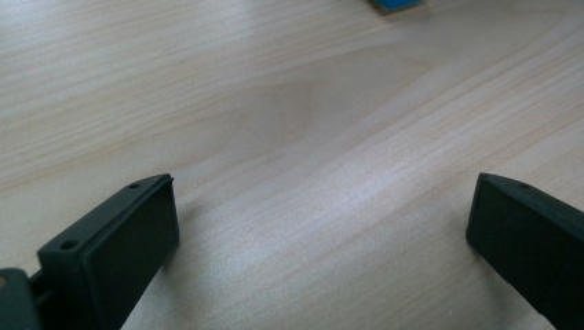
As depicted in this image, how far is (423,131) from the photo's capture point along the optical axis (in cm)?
11.6

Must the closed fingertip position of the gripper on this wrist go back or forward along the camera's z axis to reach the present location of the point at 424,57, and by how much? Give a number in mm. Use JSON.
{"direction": "forward", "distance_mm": 20}

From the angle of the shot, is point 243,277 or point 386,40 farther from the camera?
point 386,40

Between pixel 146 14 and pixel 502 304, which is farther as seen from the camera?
pixel 146 14

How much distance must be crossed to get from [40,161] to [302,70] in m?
0.107

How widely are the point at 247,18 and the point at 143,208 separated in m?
0.111

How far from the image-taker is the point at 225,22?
14.3 centimetres

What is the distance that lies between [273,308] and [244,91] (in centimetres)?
8.3

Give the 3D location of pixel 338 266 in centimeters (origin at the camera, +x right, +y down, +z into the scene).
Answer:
(1.4, 3.2, 9.3)

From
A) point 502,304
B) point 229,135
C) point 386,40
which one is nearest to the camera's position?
point 502,304

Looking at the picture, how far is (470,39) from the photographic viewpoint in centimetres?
13.9

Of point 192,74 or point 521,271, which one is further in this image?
point 192,74

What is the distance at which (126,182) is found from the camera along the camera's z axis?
10.6 centimetres

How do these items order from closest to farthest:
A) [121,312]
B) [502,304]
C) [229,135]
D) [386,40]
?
[121,312] < [502,304] < [229,135] < [386,40]

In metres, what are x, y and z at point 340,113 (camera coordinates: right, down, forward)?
(0.019, -0.021, 0.120)

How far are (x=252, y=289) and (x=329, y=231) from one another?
30 millimetres

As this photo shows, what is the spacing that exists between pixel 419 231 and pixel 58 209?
12.2 centimetres

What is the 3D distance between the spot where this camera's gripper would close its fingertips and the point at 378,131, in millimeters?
31

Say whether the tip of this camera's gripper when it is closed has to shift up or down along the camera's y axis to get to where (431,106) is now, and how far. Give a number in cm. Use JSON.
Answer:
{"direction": "up", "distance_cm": 3.1}

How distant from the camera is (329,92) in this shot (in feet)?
0.408

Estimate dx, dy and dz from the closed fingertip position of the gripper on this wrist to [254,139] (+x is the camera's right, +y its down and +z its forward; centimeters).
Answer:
(-2.4, -1.7, 0.1)

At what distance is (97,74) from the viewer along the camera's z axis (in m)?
0.129

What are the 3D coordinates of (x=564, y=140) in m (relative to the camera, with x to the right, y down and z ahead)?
(0.104, -0.009, 0.114)

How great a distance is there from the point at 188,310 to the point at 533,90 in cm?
15.7

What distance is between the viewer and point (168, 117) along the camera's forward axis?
11.9cm

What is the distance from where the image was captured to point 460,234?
0.321ft

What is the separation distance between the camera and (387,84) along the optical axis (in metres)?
0.126
